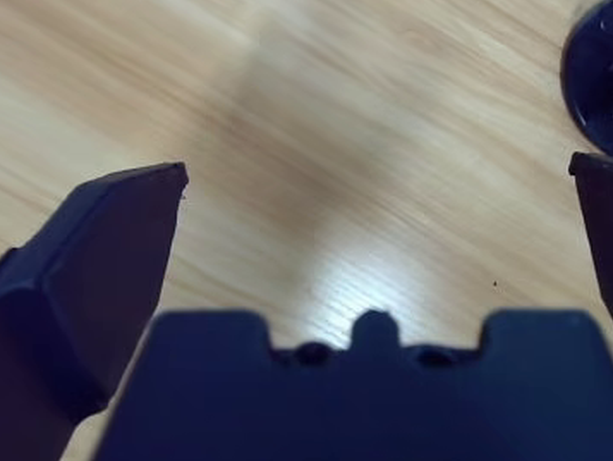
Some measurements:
distance camera point 311,322
Give it in inches. Round it.
~12 inches.
what is distance of point 454,274 to the camera
Give it in inches. Round it.
~12 inches.
Say the depth of point 603,78. Give it in inches. Round it.
~11 inches.
Roughly how far is point 43,97 from point 299,246 in the actual scene (inches)? Round it.
~6 inches.
Work out how far point 332,76 is from the camera's viewpoint. Give it in inches. Round it.
~11 inches.
I want to know how far point 349,162 is from point 332,76. Give it in inches. Round it.
~2 inches.
From the camera, how far is point 299,246 (inches)? Round it.
~12 inches.
